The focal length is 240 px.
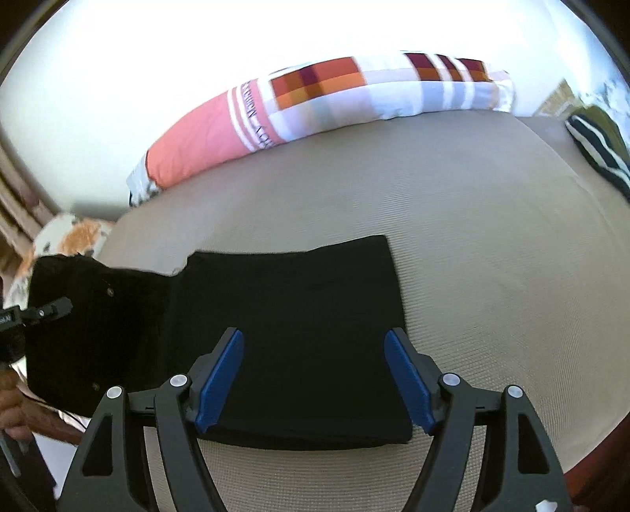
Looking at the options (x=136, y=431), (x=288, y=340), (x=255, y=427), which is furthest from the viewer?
(x=288, y=340)

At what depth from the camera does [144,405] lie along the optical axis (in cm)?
6.1

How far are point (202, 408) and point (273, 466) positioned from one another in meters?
0.161

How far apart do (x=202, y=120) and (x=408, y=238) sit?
0.482 metres

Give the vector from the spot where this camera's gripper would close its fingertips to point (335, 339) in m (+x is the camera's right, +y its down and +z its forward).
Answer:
(0.019, 0.028, 0.085)

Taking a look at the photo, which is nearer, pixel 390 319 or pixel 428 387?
pixel 428 387

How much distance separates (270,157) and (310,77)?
0.599ft

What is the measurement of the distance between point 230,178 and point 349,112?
27.0cm

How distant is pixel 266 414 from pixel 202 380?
0.490 ft

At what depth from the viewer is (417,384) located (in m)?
0.073

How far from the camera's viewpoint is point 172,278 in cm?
32.0

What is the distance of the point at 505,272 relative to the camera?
0.195 metres

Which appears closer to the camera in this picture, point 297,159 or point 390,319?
point 390,319

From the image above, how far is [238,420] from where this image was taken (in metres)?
0.187

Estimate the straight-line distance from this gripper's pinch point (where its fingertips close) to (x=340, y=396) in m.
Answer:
0.092

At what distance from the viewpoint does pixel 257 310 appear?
0.838 ft

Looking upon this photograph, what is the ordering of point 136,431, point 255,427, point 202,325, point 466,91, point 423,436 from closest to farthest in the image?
point 136,431, point 423,436, point 255,427, point 202,325, point 466,91

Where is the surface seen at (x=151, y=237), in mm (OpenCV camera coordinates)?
(-349, -66, 436)

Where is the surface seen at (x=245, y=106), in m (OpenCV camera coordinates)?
(-0.134, -0.317, 0.388)

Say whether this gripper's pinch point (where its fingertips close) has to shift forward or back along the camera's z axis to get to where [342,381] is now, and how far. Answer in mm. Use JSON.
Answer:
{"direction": "forward", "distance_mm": 62}

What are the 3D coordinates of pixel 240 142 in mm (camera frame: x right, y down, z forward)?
(-152, -261, 441)

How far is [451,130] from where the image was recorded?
13.65 inches

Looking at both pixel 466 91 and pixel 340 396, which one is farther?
pixel 466 91

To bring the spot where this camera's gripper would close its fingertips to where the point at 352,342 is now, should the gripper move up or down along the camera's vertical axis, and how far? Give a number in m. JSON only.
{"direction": "down", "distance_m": 0.030}

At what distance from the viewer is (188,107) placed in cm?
43.6

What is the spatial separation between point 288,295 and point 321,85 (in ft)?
1.225

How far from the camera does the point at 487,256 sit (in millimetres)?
212
